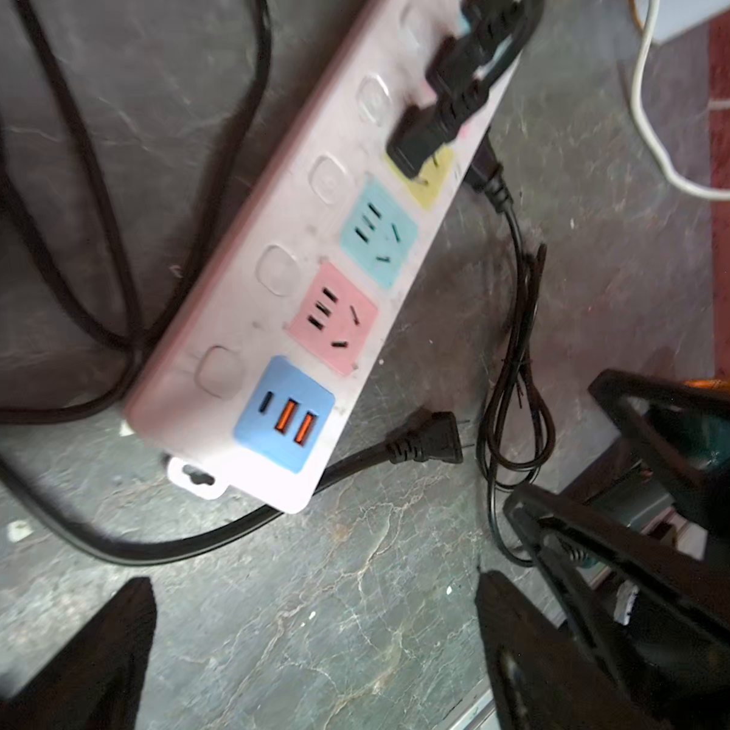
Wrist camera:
the white power strip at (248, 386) relative offset (hand frame) (m): left: 0.025, up: 0.012, forward: 0.069
TCP lateral offset to the plug at (431, 442) (m): right: 0.063
TCP approach offset of the plug at (431, 442) (m): 0.119
